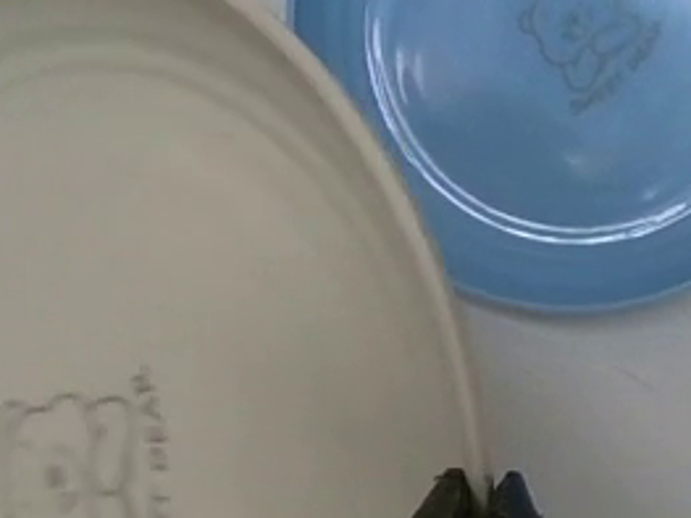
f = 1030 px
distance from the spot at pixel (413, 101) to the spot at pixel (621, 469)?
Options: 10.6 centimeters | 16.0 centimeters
16.0 centimeters
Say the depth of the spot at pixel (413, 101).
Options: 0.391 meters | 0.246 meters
0.391 meters
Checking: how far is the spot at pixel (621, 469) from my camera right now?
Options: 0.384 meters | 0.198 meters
0.384 meters
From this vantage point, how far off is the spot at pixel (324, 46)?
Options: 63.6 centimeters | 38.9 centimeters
38.9 centimeters
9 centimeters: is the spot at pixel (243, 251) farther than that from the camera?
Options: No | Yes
Yes
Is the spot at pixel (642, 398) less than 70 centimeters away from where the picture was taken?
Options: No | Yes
Yes
